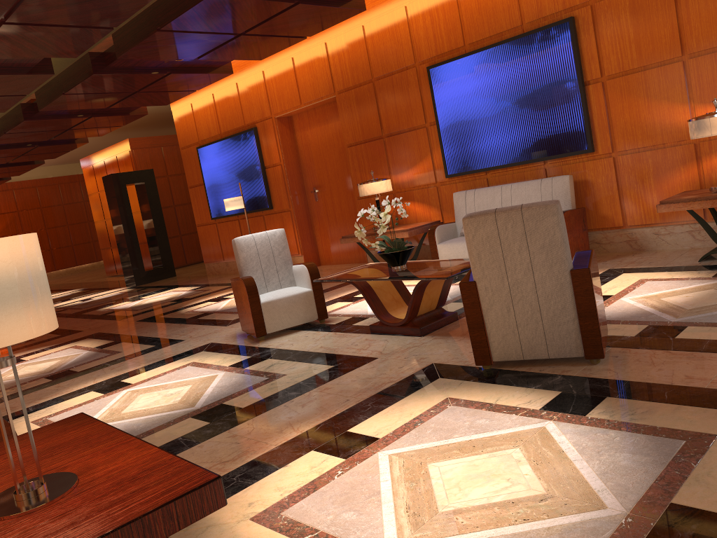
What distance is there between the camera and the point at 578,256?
11.9ft

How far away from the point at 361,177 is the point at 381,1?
8.11 ft

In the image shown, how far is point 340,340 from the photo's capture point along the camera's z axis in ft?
17.1

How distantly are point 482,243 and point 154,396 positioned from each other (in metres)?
2.67

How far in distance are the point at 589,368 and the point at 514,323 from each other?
47 centimetres

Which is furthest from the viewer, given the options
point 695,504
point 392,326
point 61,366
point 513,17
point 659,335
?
point 513,17

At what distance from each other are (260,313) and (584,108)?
4050 mm

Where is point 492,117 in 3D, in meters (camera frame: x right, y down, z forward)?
(1.62, -1.53, 7.48)

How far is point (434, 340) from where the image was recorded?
4.65 metres

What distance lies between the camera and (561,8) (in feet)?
22.0

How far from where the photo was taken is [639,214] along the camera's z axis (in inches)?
258

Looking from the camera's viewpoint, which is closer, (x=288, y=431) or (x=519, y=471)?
(x=519, y=471)

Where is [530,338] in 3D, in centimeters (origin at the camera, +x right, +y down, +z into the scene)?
(99, 55, 359)

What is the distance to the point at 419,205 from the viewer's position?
28.3ft

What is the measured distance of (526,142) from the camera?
723 cm

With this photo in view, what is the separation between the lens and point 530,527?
2.09m

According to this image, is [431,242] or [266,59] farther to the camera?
[266,59]

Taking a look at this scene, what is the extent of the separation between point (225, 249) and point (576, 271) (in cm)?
971

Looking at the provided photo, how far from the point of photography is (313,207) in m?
10.7

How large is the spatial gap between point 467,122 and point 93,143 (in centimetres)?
1574

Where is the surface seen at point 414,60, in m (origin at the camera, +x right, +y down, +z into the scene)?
(0.75, -2.43, 8.20)

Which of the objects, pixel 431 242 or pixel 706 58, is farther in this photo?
pixel 431 242

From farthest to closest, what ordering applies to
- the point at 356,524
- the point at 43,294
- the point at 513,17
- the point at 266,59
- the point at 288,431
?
the point at 266,59 > the point at 513,17 > the point at 288,431 > the point at 356,524 > the point at 43,294
